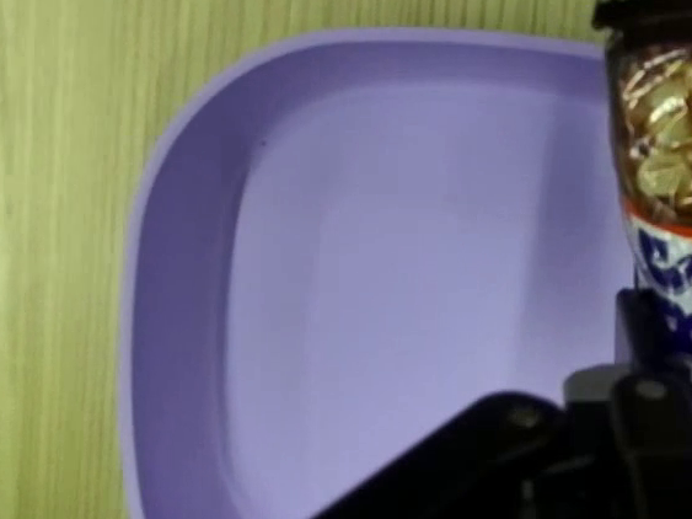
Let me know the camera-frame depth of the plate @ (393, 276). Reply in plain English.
Looking through the camera, the plate @ (393, 276) is about 260 millimeters away.
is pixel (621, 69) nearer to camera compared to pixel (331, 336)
yes
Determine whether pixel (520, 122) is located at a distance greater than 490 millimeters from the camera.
no
